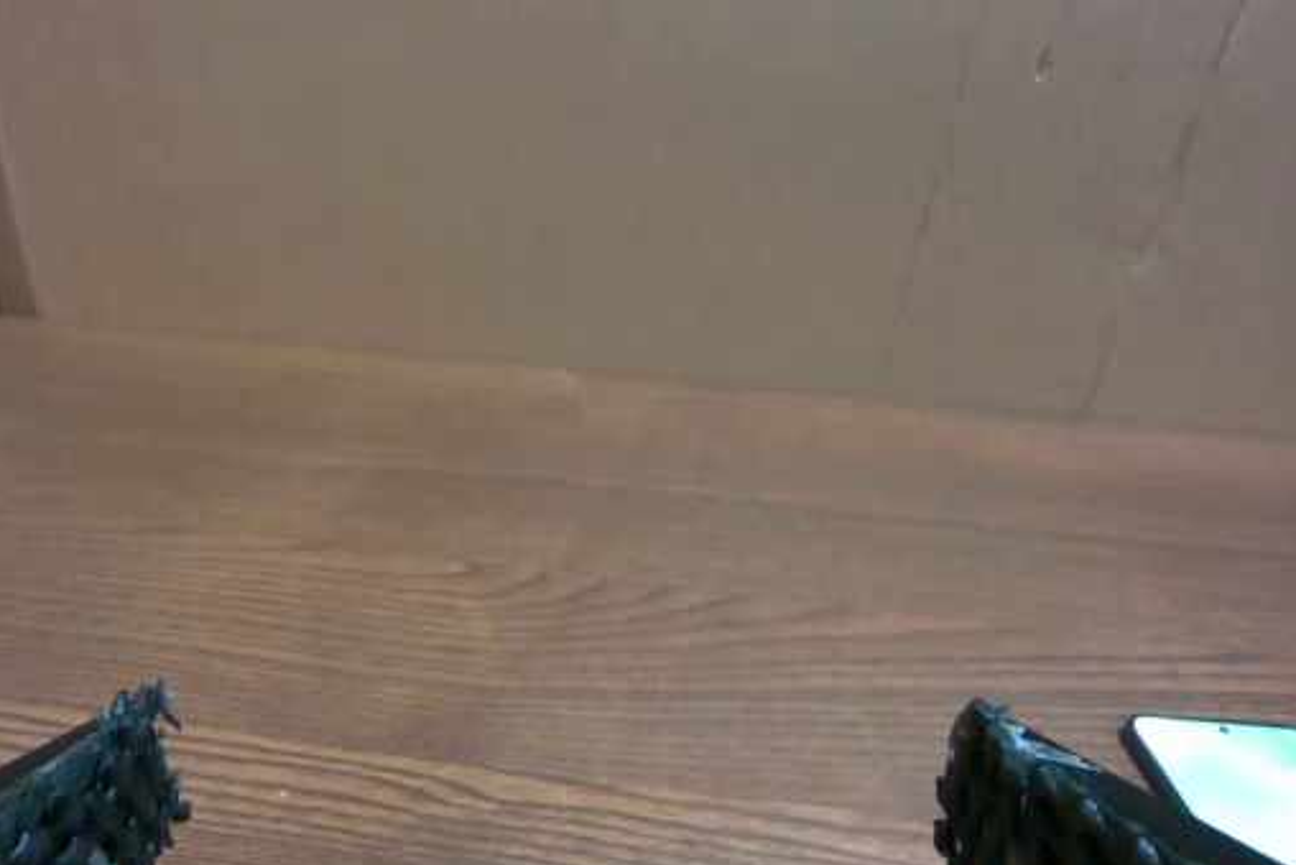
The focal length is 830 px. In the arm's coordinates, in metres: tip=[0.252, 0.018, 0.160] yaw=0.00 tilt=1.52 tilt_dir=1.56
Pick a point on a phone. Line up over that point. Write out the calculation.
Phone: at (1261, 779)
Where the gripper would land: below the image
Error right in the image ≈ 0.268 m
Error up in the image ≈ 0.140 m
Image right, in the arm's axes = (cos(yaw), sin(yaw)) = (cos(0.00), sin(0.00)) = (1.000, 0.000)
Image up, in the arm's axes = (-sin(yaw), cos(yaw)) = (0.000, 1.000)
Move = error right * image right + error up * image up = 0.268 * (1.000, 0.000) + 0.140 * (0.000, 1.000) = (0.268, 0.140) m
Goal = tip + move = (0.252, 0.018) + (0.268, 0.140) = (0.520, 0.158) m
Distance to move = sqrt(0.268^2 + 0.140^2) = 0.302 m
Lined up to begin with (within 0.02 m)? 0.302 >= 0.02, so no
